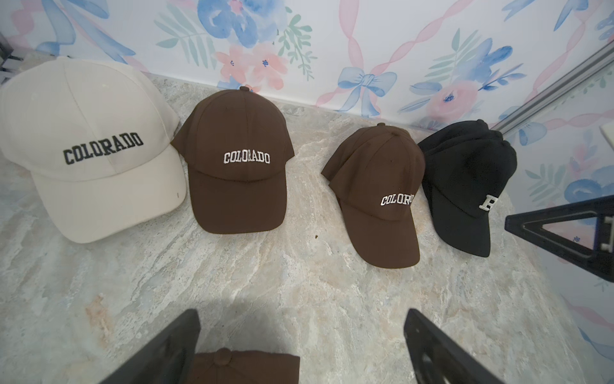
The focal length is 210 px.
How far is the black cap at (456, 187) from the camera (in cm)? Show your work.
Actual span ≈ 28.2 cm
Edges: (441, 238), (478, 120)
Span in the image = √((478 - 441)² + (238 - 120)²) = 124 px
Depth = focal length · actual span / span in the image = 210 · 28.2 / 124 = 47.8 cm
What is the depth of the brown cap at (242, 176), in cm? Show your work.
Actual span ≈ 21.2 cm
Edges: (215, 93), (260, 231)
Span in the image = √((260 - 215)² + (231 - 93)²) = 145 px
Depth = focal length · actual span / span in the image = 210 · 21.2 / 145 = 30.7 cm
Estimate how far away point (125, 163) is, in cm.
29.6
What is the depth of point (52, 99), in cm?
24.1
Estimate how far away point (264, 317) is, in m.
0.307
